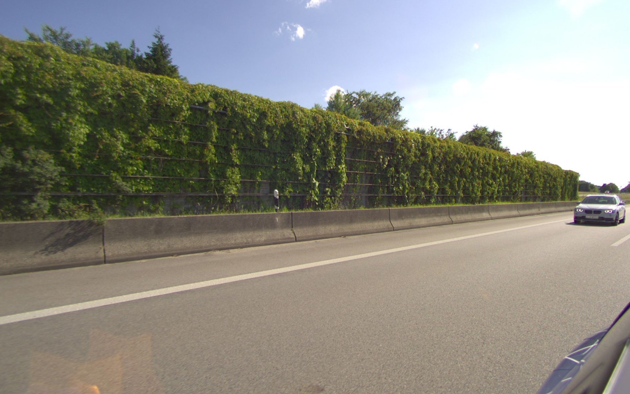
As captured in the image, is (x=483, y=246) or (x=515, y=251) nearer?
(x=515, y=251)

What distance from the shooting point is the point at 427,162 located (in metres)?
18.3

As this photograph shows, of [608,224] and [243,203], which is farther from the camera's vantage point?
[608,224]

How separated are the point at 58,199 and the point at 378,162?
39.6 feet

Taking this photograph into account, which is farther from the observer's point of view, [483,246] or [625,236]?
[625,236]

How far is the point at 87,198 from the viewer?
26.8ft

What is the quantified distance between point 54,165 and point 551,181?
1599 inches

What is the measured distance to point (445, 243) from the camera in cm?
987

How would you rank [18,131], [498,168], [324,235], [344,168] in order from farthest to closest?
1. [498,168]
2. [344,168]
3. [324,235]
4. [18,131]

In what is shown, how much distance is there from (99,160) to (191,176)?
2.36 m

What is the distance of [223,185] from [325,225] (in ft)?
11.6

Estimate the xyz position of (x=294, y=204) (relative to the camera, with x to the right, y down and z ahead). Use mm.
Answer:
(-764, 274, 12612)

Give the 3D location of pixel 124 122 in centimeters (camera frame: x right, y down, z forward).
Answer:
(-498, -189, 855)

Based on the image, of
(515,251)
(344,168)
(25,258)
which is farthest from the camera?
(344,168)

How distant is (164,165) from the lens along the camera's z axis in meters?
9.33

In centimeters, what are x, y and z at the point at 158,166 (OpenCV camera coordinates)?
(-441, -83, 921)

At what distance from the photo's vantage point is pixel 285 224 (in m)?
9.98

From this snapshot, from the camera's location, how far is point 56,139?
25.2 ft

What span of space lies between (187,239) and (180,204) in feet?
7.19

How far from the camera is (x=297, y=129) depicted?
11938 mm

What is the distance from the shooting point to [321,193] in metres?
13.2

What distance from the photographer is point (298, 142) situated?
12174mm

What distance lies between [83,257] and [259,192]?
5.95 meters
